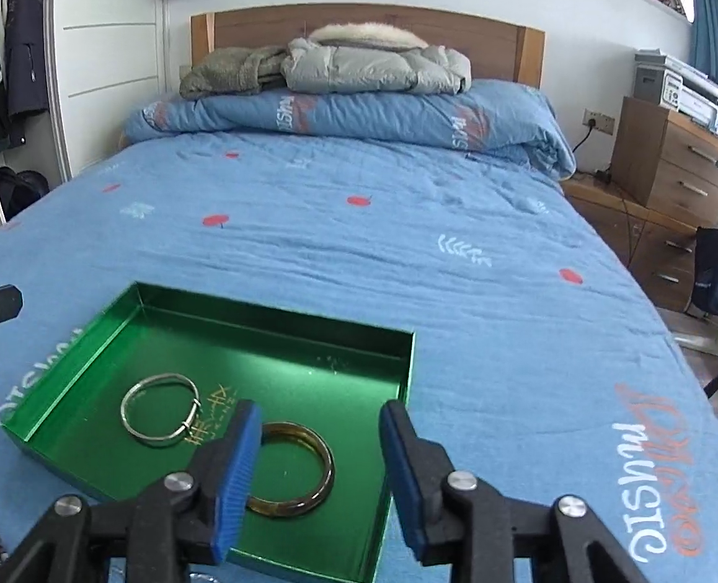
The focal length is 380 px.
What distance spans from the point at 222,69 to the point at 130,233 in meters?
0.848

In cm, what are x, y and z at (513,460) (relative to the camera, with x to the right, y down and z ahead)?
(12.6, 13.1, 26.3)

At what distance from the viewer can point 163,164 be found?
33.58 inches

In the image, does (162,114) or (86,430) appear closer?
(86,430)

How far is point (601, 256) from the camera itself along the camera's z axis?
0.620 meters

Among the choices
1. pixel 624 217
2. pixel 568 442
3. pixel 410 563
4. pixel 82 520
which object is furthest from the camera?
pixel 624 217

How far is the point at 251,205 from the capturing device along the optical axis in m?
0.630

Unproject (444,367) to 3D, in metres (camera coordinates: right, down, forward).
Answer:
(0.082, 0.070, 0.348)

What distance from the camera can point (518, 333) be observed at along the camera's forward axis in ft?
1.307

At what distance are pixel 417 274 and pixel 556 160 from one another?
0.927 metres

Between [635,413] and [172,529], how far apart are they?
1.362 ft

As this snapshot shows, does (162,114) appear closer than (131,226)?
No

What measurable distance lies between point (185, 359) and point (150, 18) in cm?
189.5

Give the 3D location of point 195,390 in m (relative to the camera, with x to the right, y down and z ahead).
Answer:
(-0.134, 0.081, 0.285)

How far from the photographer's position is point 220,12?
1.313 m

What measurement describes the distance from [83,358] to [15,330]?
158mm

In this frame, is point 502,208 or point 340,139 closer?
point 502,208

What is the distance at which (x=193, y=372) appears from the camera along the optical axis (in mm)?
309

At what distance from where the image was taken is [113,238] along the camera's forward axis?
508 millimetres

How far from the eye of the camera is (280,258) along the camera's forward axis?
491 millimetres

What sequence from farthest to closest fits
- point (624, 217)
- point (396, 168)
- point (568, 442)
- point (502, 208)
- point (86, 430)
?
point (624, 217) → point (396, 168) → point (502, 208) → point (568, 442) → point (86, 430)

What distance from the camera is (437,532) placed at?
0.067 meters

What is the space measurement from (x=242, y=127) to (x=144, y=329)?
39.79 inches
